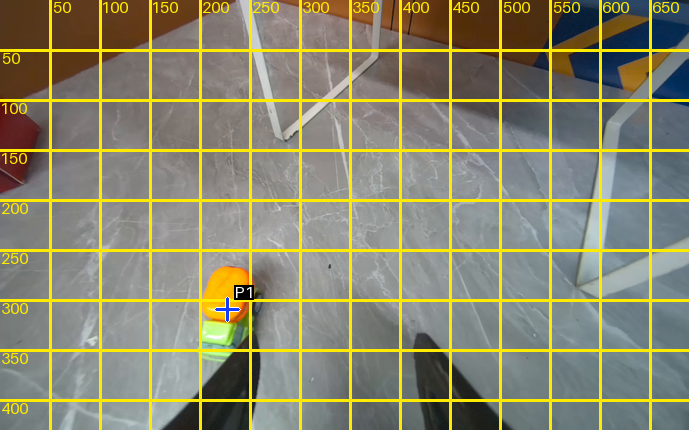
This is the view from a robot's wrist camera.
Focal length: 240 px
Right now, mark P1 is 3.1 inches from the gripper tips.
